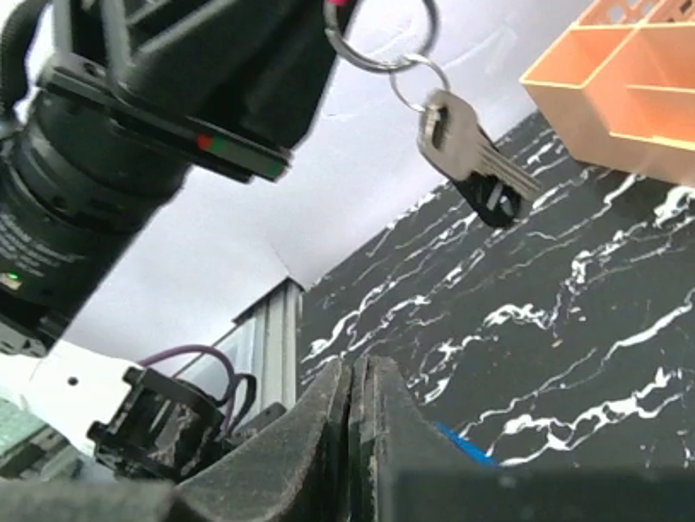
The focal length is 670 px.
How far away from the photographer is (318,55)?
0.197 meters

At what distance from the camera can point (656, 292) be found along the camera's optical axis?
414 mm

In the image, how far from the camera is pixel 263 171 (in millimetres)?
225

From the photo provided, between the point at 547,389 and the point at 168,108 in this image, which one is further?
the point at 547,389

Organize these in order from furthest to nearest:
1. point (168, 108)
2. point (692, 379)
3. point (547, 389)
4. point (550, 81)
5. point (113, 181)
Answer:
point (550, 81) → point (547, 389) → point (692, 379) → point (113, 181) → point (168, 108)

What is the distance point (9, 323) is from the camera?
291 mm

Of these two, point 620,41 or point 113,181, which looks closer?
point 113,181

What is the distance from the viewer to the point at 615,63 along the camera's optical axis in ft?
1.534

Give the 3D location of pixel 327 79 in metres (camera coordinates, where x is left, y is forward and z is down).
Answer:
(0.006, 0.205, -0.054)

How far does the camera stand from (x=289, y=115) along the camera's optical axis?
210mm

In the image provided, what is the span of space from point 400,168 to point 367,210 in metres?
0.060

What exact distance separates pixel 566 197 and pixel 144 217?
1.278ft

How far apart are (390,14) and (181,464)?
456 millimetres

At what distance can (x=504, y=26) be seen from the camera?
26.55 inches

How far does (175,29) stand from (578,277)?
0.369 meters

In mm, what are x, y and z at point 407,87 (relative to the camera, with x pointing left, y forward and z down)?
(-63, 700, -179)

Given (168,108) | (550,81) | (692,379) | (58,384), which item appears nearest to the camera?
(168,108)

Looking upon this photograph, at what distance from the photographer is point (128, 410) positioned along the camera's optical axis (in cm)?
48.1

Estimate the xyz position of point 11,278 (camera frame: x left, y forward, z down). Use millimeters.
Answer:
(131, 270, 7)

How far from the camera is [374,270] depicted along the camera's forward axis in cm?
69.2

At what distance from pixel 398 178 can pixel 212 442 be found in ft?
1.193

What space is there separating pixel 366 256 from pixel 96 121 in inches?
20.40

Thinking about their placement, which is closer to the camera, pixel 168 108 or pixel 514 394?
pixel 168 108
